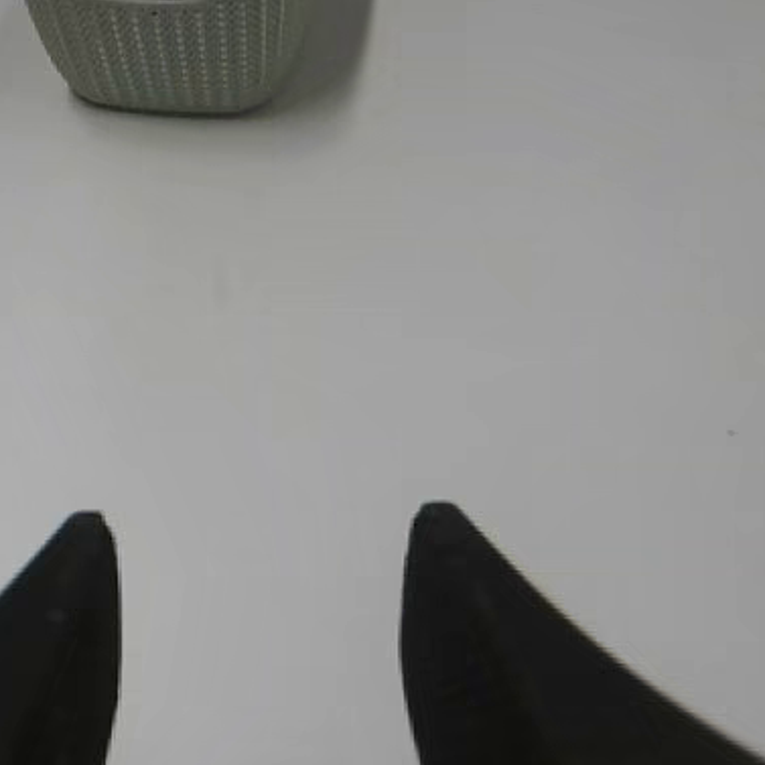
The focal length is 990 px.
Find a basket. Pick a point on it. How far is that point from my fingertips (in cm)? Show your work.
Where the fingertips would meet: pixel (266, 585), depth ≈ 12.1 cm
Basket: pixel (216, 49), depth ≈ 48.9 cm
Ahead = object depth - fingertip depth = 48.9 - 12.1 = 36.8 cm
Right of the fingertips ≈ -2.8 cm
Down from the fingertips ≈ -18.5 cm
Total distance = √(ahead² + right² + down²) = √(36.8² + (-2.8)² + (-18.5)²) = 41.3 cm
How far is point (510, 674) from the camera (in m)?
0.08
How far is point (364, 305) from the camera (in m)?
0.45
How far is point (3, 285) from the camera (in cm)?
46.5
